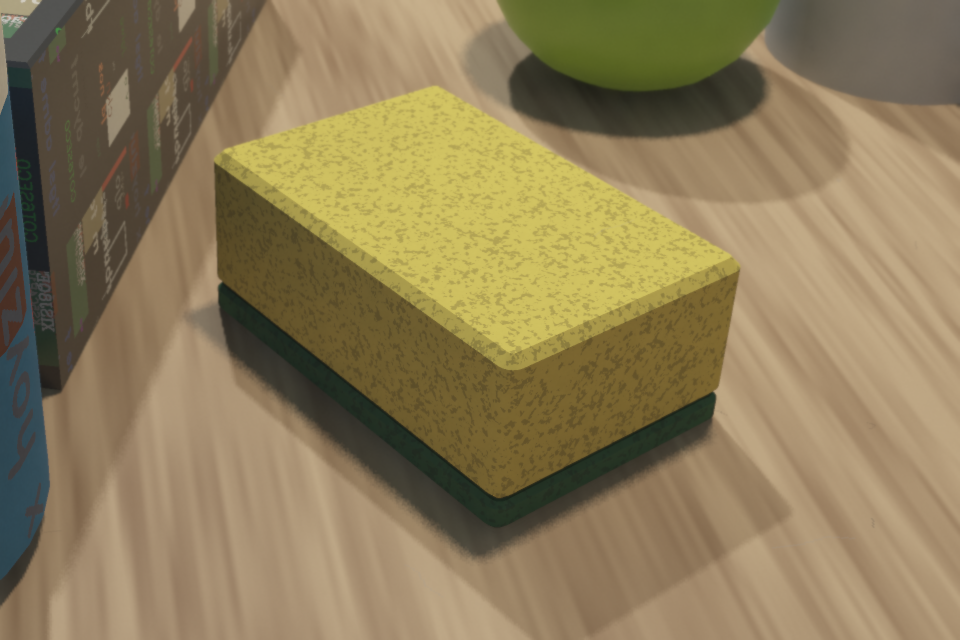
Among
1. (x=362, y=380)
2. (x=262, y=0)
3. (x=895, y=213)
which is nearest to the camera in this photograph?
(x=362, y=380)

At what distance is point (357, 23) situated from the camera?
46.7cm

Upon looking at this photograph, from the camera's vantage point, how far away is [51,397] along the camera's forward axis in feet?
1.012

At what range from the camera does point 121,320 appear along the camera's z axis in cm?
33.2

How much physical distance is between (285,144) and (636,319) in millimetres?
86

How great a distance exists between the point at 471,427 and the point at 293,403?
4.9cm

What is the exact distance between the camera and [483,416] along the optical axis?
27.4cm

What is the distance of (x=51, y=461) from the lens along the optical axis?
0.292m

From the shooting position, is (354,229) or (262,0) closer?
(354,229)

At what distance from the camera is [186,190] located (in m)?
0.379

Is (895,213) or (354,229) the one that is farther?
(895,213)

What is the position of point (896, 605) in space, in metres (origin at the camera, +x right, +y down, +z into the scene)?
(0.072, 0.049, 0.275)

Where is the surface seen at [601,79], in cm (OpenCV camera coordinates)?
(3.2, -6.3, 42.1)

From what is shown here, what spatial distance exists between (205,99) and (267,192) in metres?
0.110

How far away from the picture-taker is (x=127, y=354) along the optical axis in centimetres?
32.2

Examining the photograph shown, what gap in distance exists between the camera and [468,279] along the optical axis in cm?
28.4

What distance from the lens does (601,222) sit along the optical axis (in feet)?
0.997

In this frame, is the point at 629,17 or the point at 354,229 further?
the point at 629,17

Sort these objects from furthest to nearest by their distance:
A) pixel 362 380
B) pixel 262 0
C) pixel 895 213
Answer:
1. pixel 262 0
2. pixel 895 213
3. pixel 362 380

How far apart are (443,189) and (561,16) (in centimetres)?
11.2

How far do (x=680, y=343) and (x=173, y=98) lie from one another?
146 mm

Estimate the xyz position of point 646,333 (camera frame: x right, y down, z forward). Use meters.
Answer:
(0.030, 0.002, 0.285)

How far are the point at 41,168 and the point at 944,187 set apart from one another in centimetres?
23.1
